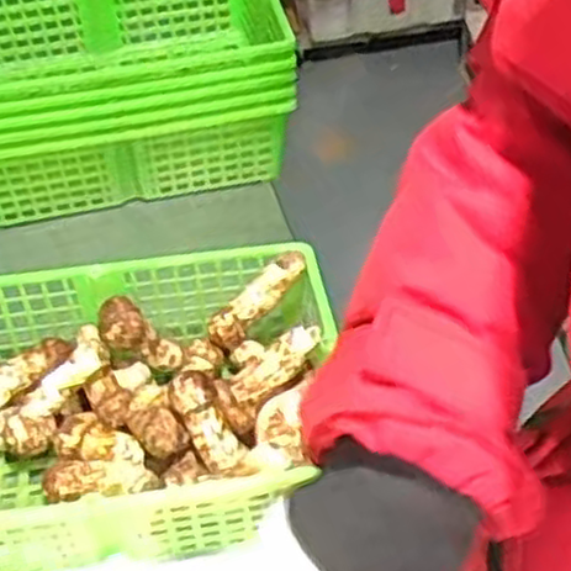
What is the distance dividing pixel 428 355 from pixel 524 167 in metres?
0.093

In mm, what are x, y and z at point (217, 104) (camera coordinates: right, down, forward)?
(-62, -164, 814)

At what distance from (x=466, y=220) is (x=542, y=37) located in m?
0.078

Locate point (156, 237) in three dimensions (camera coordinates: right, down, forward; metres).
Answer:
(-0.128, -0.048, 0.894)

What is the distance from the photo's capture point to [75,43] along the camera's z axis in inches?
37.88

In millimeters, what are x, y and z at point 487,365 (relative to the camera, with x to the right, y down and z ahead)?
(82, 32, 369)

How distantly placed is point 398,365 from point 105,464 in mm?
346

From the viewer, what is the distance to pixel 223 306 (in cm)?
73.2

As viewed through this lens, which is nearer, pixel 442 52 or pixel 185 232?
pixel 185 232

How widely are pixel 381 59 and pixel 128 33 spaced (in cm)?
127.0

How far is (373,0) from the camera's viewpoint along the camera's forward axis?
201.1 cm

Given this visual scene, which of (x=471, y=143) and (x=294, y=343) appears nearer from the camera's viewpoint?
(x=471, y=143)

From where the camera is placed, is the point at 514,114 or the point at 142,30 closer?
the point at 514,114

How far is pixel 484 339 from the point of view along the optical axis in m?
0.368

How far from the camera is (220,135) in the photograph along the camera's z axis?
843 millimetres

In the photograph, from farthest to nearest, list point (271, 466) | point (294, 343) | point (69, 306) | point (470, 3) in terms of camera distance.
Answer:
point (470, 3), point (69, 306), point (294, 343), point (271, 466)

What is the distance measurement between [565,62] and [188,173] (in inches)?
22.83

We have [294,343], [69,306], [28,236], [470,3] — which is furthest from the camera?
[470,3]

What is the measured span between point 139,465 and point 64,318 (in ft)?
0.505

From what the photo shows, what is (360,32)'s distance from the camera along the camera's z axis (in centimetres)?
203.8

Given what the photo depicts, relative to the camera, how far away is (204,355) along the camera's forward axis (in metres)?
0.717

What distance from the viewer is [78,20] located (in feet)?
3.117

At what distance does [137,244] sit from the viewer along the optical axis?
89.3 cm
